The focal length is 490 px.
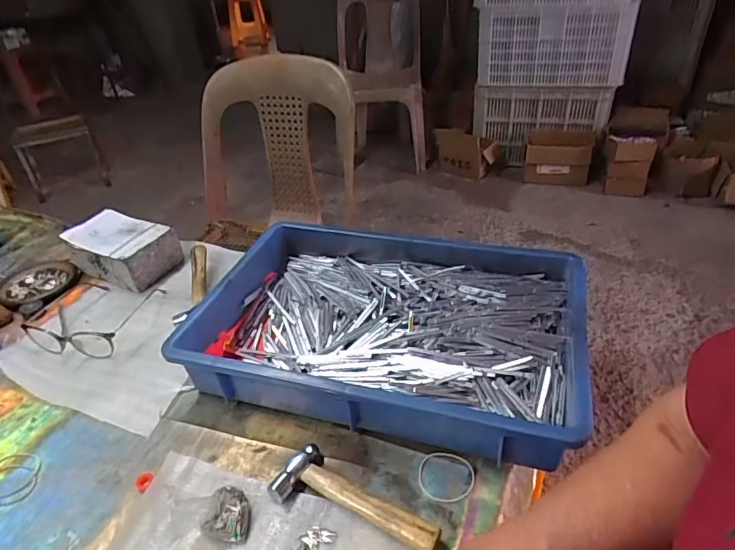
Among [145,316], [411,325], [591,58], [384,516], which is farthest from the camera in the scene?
[591,58]

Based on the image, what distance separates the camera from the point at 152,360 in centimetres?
59.4

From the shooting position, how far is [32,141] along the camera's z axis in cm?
197.6

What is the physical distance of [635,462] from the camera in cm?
32.9

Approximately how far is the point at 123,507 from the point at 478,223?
1432 mm

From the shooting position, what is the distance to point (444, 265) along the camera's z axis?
25.30 inches

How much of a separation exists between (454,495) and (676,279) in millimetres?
1205

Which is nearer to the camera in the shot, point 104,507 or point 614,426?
point 104,507

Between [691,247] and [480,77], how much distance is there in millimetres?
881

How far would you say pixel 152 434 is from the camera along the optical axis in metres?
0.52

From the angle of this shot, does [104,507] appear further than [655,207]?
No

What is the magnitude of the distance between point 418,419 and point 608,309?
103.2cm

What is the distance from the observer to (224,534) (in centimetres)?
42.3

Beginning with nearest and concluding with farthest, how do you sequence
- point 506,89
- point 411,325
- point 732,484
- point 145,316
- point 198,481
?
point 732,484, point 198,481, point 411,325, point 145,316, point 506,89

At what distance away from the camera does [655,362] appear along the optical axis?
3.787ft

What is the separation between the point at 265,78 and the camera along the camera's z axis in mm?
930

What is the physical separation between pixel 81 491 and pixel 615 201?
1689 mm

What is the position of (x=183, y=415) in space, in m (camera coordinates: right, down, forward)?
(-0.203, 0.155, 0.537)

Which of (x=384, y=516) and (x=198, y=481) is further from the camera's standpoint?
(x=198, y=481)

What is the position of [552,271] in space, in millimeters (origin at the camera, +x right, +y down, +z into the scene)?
(232, -4, 610)

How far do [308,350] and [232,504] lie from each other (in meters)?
0.20

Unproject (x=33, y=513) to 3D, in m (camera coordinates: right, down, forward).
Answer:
(-0.313, 0.224, 0.457)

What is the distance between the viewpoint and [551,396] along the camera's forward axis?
1.577ft
